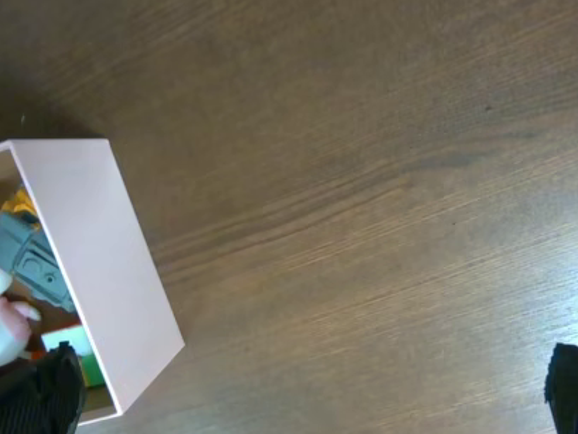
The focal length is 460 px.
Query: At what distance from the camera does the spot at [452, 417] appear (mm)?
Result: Approximately 367 millimeters
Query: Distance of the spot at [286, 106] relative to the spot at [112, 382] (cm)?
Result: Approximately 22.5 centimeters
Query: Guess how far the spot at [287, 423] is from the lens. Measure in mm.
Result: Approximately 393 millimeters
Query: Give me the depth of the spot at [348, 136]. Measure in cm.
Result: Approximately 34.5 centimeters
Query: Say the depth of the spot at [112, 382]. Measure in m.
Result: Approximately 0.296 meters
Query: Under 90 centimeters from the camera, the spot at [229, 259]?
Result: Yes
